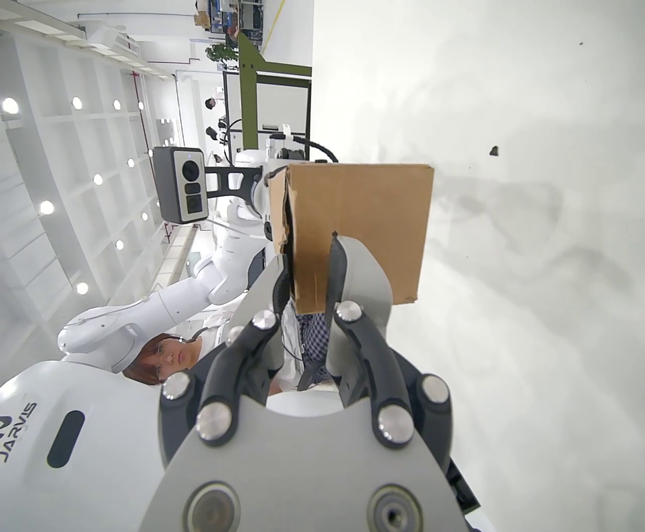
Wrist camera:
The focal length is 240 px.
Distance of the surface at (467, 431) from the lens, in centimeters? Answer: 22.9 cm
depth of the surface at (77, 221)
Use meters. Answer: 3.644 m
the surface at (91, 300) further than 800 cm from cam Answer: nope
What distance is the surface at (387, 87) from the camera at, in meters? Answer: 0.294 m
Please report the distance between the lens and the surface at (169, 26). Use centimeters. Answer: 356.6 cm
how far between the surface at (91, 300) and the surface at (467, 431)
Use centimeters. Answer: 555.5 cm
